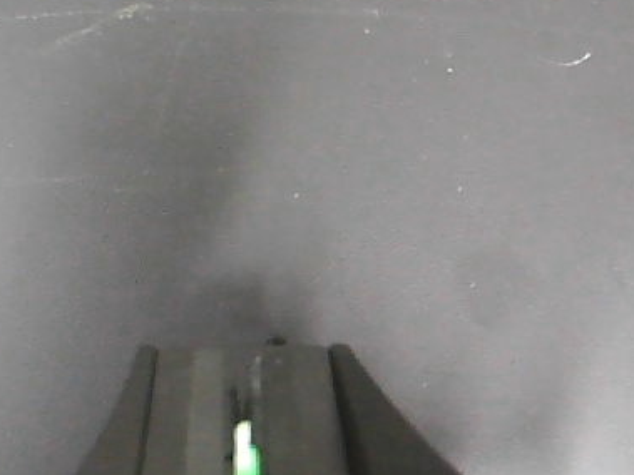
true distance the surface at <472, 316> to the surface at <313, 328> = 0.031 m
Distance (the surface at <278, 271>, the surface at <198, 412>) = 0.058 m
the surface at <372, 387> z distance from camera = 0.104 m
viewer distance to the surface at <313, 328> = 0.167 m
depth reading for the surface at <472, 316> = 0.169 m
